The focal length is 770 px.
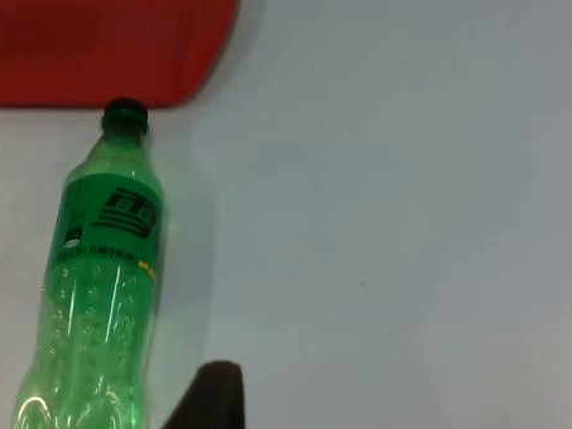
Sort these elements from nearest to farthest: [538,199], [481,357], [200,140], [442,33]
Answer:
[481,357], [538,199], [200,140], [442,33]

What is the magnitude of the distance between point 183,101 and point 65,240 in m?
0.185

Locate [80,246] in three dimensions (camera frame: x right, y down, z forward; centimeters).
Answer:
(-11.2, 1.7, 41.7)

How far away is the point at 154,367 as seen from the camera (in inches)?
17.21

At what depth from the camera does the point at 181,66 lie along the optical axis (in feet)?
1.948

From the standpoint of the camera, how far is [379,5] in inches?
25.36

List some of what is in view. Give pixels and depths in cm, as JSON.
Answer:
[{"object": "tray", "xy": [101, 5], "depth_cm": 64.3}]

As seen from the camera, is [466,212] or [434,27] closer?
[466,212]

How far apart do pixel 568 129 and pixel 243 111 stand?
0.762ft

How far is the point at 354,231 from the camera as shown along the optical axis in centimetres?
49.5

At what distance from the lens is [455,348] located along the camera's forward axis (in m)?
0.441

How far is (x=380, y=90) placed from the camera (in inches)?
22.77

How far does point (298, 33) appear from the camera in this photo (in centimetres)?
62.4

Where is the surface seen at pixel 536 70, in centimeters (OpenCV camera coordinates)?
(18.9, -11.0, 58.7)

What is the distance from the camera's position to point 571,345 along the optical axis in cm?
44.1

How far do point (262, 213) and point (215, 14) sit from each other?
7.99 inches

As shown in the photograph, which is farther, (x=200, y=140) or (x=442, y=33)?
(x=442, y=33)

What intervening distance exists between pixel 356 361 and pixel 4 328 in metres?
0.207
